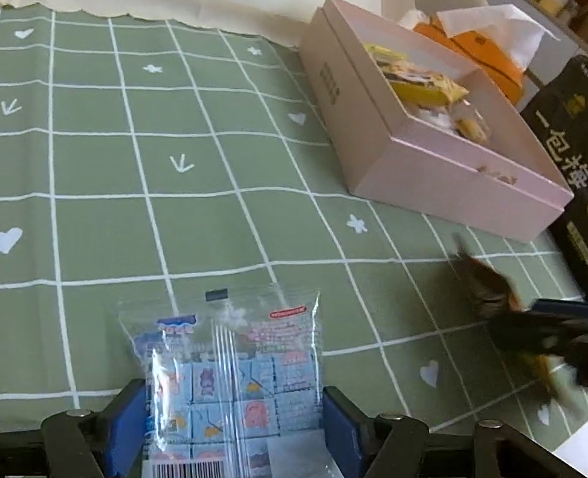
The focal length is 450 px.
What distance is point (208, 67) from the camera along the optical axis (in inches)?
12.69

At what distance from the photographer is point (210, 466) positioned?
0.410 feet

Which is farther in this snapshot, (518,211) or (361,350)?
(518,211)

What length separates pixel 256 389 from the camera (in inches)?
5.58

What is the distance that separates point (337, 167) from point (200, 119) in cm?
9.6

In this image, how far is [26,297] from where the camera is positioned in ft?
0.514

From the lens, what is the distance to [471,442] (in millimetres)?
89

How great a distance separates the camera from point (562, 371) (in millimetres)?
285

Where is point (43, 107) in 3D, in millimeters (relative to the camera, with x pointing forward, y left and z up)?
(228, 143, 81)

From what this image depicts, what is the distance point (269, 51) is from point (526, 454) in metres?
0.383

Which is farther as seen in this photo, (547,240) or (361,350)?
(547,240)

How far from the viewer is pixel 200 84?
0.994ft

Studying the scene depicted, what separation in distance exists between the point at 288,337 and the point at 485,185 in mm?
216

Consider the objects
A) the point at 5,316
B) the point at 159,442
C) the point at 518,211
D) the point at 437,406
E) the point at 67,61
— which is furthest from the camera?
the point at 518,211

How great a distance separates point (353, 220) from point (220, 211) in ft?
0.281

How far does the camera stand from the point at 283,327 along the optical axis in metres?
0.156

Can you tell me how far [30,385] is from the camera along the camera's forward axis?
0.135 m

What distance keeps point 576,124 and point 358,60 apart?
0.286 m

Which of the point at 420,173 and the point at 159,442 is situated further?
the point at 420,173

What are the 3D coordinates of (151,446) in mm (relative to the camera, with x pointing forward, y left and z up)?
(124, 43, -63)

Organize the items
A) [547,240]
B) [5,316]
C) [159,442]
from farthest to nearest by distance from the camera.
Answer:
1. [547,240]
2. [5,316]
3. [159,442]

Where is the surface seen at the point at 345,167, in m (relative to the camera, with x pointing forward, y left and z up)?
(0.301, -0.035, 0.048)

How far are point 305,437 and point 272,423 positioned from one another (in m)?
0.012
